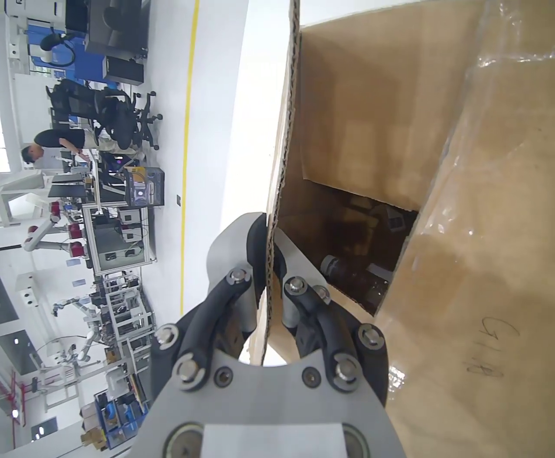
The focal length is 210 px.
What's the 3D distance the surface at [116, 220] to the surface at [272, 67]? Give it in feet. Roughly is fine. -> 13 ft
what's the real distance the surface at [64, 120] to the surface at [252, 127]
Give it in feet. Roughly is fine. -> 11 ft
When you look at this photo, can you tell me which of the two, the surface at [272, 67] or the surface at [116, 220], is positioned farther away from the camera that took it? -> the surface at [116, 220]
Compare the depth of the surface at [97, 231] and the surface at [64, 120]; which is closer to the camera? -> the surface at [64, 120]
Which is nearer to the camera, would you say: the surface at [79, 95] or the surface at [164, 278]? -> the surface at [79, 95]
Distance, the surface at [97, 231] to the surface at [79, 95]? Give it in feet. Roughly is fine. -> 6 ft
